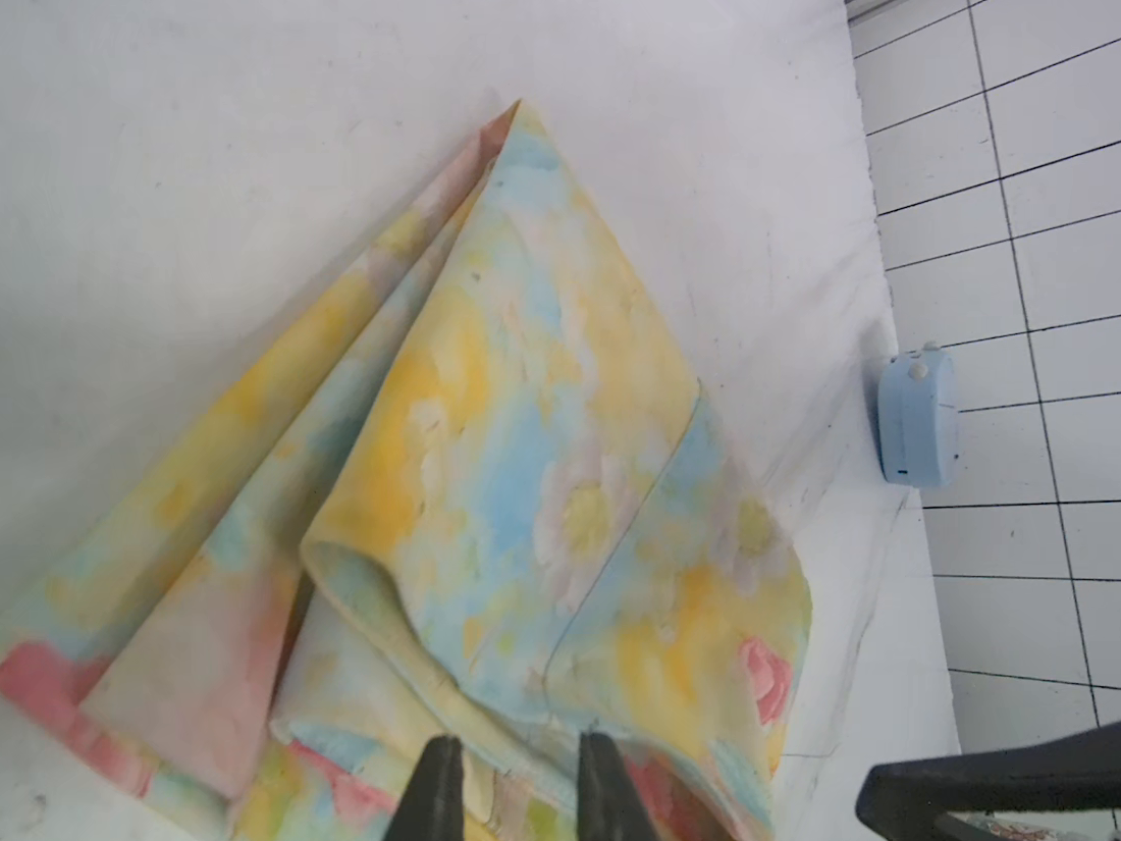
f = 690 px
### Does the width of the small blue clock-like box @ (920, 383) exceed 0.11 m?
No.

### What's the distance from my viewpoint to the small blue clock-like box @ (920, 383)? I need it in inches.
19 in.

